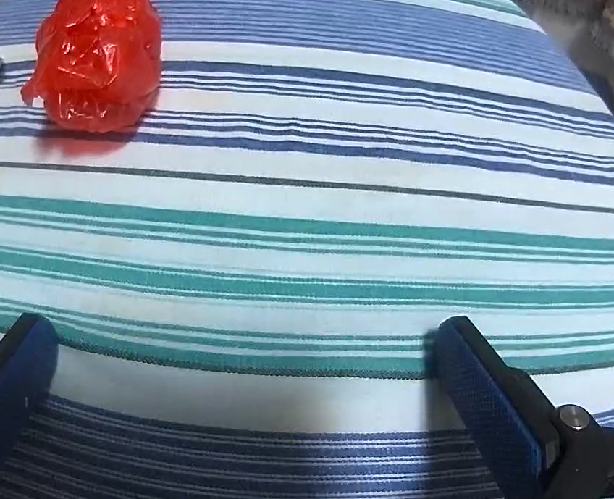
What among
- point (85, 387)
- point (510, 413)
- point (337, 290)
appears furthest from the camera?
point (337, 290)

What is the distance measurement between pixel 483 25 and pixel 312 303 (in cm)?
18.0

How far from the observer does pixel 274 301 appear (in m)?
0.12

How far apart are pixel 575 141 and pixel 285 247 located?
13.8 cm

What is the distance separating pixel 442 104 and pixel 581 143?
6.9 cm

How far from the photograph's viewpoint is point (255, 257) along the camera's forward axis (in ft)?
0.41

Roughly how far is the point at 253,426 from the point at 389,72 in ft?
0.47

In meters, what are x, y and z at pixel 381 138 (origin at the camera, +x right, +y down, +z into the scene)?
(0.027, -0.038, 0.152)

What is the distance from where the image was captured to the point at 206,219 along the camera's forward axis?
5.06 inches

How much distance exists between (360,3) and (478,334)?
17.0 centimetres

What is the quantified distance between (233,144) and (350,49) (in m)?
0.07

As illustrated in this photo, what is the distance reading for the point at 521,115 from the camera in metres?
0.17

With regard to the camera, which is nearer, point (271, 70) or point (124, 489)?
point (124, 489)

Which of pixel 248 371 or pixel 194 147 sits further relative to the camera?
pixel 194 147

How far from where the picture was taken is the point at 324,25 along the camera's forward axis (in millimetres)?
183

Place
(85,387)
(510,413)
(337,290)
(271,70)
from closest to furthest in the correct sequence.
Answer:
(510,413), (85,387), (337,290), (271,70)

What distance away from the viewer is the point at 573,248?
138 millimetres

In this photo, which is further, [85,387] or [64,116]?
[64,116]

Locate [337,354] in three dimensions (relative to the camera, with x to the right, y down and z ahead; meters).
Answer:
(0.008, 0.027, 0.114)

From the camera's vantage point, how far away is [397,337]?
0.12m

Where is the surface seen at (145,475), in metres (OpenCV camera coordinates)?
(-0.036, 0.056, 0.093)

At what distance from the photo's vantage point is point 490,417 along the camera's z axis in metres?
0.09

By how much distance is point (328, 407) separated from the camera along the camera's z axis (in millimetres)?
107
